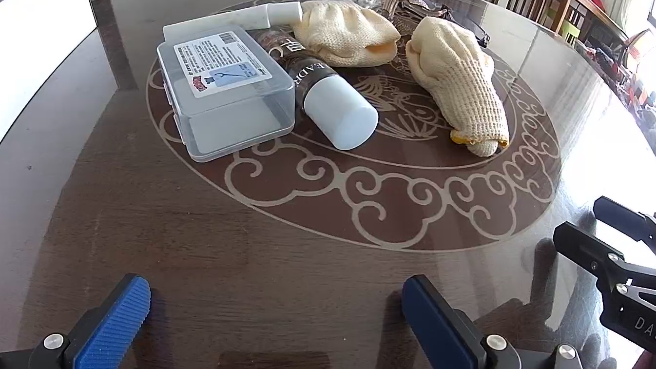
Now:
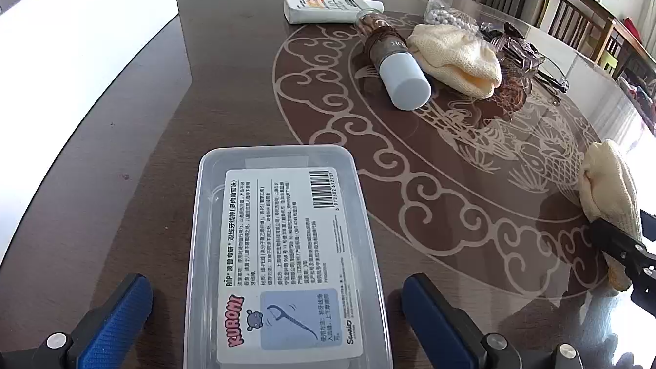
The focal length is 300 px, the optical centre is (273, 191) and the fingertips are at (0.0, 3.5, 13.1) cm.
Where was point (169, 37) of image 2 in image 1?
[88, 51]
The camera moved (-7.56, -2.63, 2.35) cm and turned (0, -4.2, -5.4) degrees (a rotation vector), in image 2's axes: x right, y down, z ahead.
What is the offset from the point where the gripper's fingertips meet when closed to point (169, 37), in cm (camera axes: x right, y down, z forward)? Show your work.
In image 1: (88, 51)
Lens distortion: too large to triangulate
Depth: about 23.8 cm
Right of the camera: about -9.6 cm
Down from the camera: about -14.1 cm
Offset = (right, down, depth) - fingertips = (-9.6, -14.1, 23.8) - (0.0, 3.5, 13.1) = (-9.6, -17.6, 10.7) cm
Between the fingers? no
